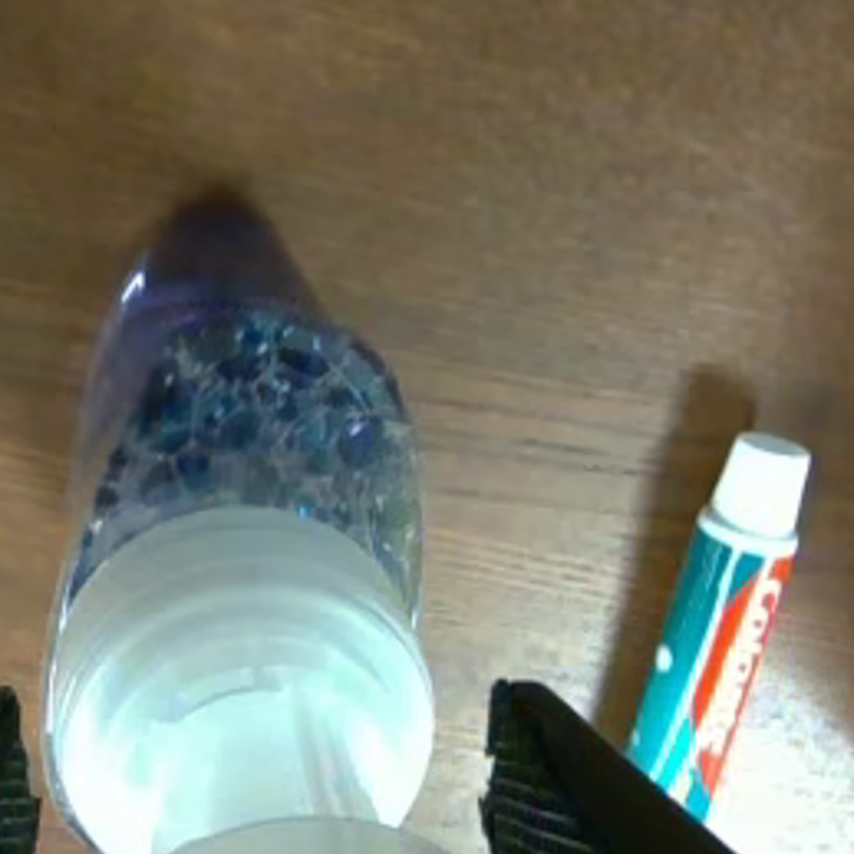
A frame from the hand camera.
**What does the toothpaste cap measure across in centimetres?**
1.7 centimeters

**How far from the camera would you say the toothpaste cap is in centimetres?**
23.7 centimeters

